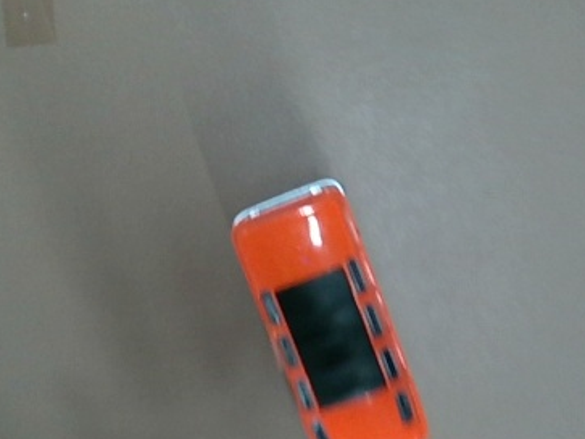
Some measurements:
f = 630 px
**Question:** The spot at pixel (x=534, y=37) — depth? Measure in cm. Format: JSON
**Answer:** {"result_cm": 27.8}

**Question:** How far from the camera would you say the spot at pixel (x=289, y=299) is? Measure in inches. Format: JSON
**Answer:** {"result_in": 9.2}

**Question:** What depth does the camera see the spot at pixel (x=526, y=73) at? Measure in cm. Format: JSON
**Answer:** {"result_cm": 27.8}

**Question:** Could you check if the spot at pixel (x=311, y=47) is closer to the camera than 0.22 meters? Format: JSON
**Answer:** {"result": false}

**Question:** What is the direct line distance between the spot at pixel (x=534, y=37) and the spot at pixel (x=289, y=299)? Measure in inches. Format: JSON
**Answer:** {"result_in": 6.2}

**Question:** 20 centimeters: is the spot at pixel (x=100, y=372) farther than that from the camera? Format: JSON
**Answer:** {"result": true}

